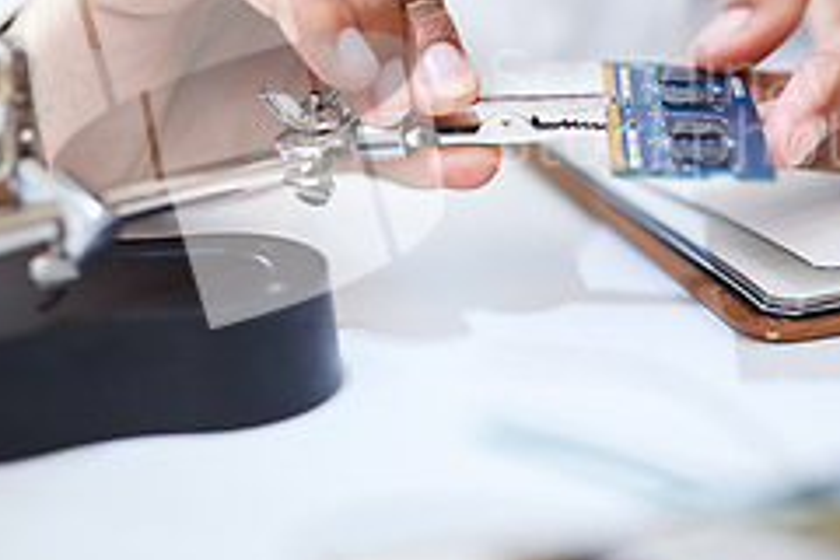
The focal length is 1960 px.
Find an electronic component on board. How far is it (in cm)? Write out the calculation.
Location: (684, 124)
Endpoints: (610, 103), (771, 155)
Span in pixels = √((771 − 610)² + (155 − 103)²) = 169 px
Real span ≈ 4.0 cm
Depth = focal length × real span ÷ span in pixels = 1960 × 4.0 ÷ 169 = 46.4 cm
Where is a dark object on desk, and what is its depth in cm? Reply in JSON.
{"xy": [68, 355], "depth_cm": 40.5}
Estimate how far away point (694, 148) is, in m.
0.450
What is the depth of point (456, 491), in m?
0.397
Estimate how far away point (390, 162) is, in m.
0.463
